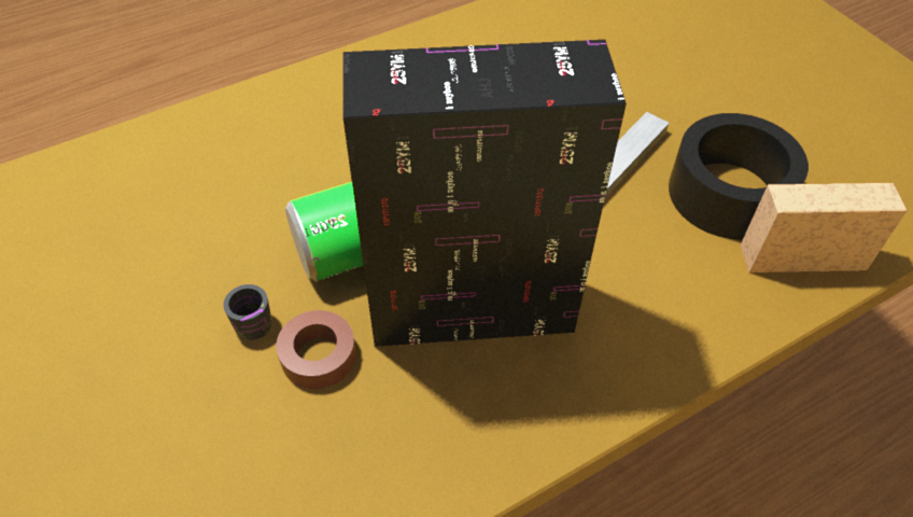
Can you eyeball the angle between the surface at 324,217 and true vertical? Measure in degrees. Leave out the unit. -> 73
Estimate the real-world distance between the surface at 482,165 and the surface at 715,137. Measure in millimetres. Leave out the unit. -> 324
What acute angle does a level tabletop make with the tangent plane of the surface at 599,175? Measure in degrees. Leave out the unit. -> 90
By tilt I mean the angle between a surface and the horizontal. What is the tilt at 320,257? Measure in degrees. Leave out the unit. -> 69
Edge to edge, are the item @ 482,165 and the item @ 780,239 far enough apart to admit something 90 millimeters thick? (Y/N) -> Y
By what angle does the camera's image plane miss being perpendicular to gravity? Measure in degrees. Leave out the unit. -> 38
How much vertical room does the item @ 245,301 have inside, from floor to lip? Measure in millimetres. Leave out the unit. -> 28
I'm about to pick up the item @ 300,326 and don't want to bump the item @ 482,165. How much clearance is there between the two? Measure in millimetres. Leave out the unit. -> 14
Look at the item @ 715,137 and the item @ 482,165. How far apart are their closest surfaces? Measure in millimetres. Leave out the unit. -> 126
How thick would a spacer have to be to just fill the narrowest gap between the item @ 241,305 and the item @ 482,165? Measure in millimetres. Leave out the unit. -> 77
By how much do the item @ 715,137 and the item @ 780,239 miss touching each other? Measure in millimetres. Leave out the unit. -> 6
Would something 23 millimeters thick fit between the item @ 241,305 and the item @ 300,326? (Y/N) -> N
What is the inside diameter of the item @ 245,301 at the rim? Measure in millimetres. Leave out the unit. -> 25
